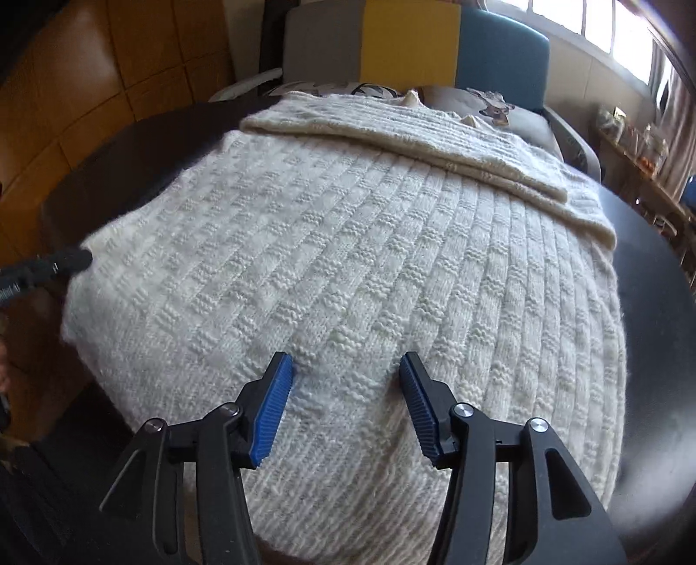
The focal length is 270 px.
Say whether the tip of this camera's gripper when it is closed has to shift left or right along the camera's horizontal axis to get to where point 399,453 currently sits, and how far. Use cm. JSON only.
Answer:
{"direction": "right", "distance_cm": 2.3}

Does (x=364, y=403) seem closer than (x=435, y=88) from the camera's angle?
Yes

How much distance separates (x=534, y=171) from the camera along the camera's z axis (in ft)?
0.716

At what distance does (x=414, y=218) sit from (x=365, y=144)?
13.1 centimetres

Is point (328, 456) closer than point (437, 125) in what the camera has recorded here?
Yes

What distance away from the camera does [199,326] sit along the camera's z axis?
0.137 m

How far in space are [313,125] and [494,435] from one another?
0.321 metres

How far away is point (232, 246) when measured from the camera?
0.578ft

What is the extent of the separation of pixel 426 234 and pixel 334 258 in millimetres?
68

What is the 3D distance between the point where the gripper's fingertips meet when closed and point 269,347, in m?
0.040

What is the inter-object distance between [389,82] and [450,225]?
1.012 m

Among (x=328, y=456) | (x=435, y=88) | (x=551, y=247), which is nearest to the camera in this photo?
(x=328, y=456)

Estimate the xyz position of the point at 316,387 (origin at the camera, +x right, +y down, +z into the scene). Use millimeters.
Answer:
(-13, 45, 119)

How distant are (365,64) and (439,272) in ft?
3.595

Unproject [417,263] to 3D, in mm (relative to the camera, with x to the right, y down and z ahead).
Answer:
(46, -17, 162)

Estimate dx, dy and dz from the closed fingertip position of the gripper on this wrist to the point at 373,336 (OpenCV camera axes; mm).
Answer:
(14, -14, 5)

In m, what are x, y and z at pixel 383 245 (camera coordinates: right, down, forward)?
(0.026, -0.030, 0.173)

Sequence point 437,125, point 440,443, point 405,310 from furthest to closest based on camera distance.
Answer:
point 437,125 > point 405,310 > point 440,443

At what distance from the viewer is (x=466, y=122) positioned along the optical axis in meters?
0.321

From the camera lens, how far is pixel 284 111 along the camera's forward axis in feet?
1.005

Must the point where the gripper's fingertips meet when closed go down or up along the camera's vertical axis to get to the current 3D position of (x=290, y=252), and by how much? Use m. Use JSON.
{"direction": "up", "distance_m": 0.061}

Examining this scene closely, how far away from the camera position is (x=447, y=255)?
0.166m

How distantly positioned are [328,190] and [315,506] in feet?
0.706

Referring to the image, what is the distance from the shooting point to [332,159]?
245mm

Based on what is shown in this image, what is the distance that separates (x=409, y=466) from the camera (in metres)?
0.096

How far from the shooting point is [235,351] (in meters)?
0.129
